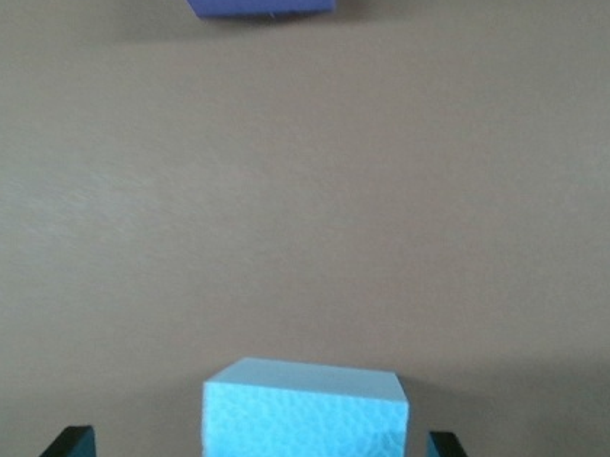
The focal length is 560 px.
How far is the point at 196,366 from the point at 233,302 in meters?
0.030

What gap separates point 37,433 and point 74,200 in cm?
9.8

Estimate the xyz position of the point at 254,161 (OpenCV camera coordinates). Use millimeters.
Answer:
(-21, -27, 232)

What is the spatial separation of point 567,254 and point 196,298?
5.81 inches

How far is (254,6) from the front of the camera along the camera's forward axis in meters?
0.225

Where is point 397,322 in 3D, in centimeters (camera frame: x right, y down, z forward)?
(3.6, 3.7, 22.1)

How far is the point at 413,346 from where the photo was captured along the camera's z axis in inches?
8.65

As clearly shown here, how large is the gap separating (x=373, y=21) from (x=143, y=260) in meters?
0.137

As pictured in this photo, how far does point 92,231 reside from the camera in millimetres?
235

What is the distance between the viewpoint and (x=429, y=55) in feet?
0.754

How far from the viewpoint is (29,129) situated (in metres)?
0.241

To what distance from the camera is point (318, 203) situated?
0.748ft

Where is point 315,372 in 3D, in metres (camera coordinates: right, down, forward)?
(0.004, 0.052, 0.202)

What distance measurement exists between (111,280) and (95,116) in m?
0.070

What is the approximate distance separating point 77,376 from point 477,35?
21.5 centimetres

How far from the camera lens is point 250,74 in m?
0.235

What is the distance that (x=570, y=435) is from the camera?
212mm

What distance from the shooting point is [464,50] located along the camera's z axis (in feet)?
0.751

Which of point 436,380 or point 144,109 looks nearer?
point 436,380

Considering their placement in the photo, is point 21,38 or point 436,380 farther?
point 21,38
